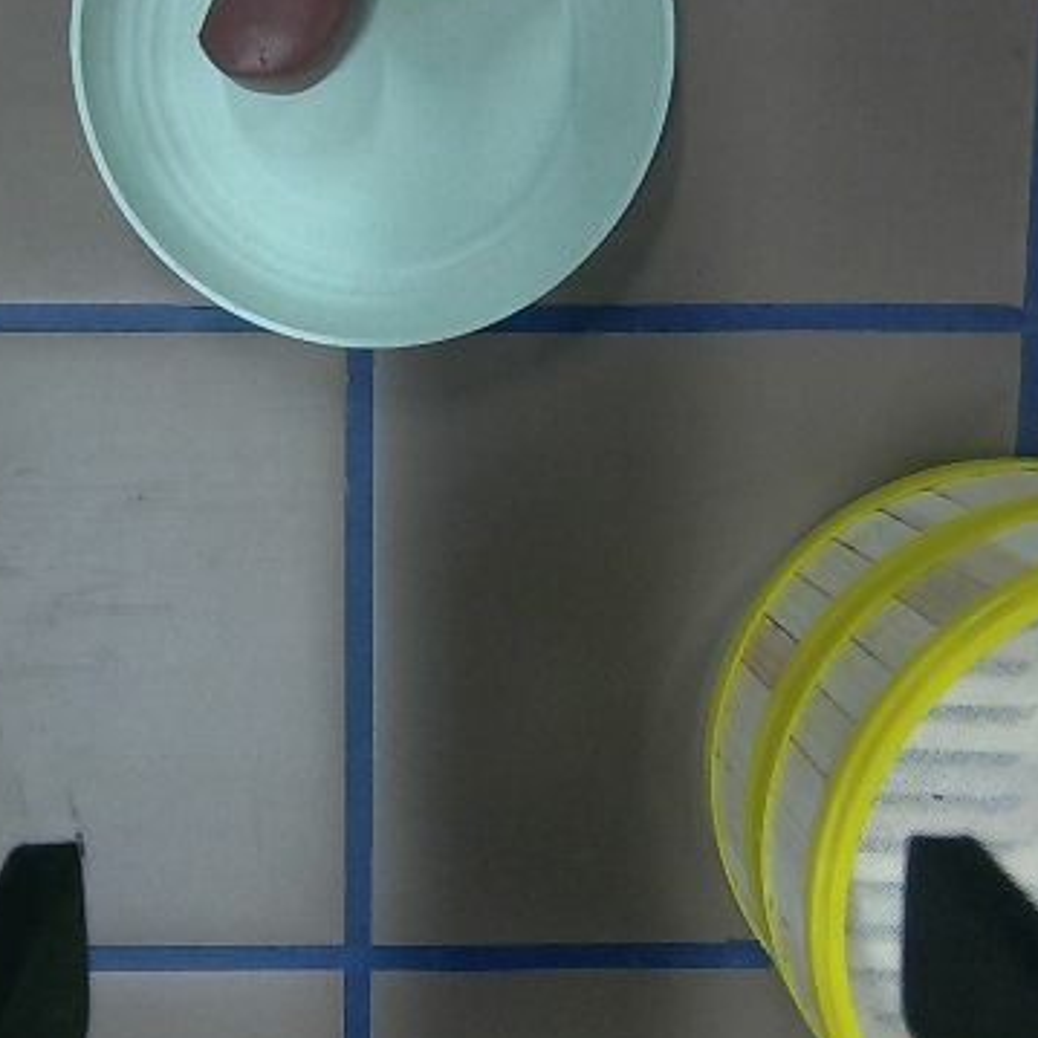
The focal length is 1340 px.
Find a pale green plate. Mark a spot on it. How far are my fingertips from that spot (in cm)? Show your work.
Where the fingertips would meet: pixel (484, 869), depth ~ 16.0 cm
Pale green plate: pixel (403, 203), depth ~ 47.0 cm
Ahead = object depth - fingertip depth = 47.0 - 16.0 = 31.0 cm
Right of the fingertips ~ -0.6 cm
Down from the fingertips ~ -12.1 cm
Straight-line distance = sqrt(ahead**2 + right**2 + down**2) = sqrt(31.0**2 + (-0.6)**2 + (-12.1)**2) = 33.3 cm
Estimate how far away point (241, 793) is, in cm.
49.5
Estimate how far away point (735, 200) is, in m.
0.47
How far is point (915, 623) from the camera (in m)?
0.40
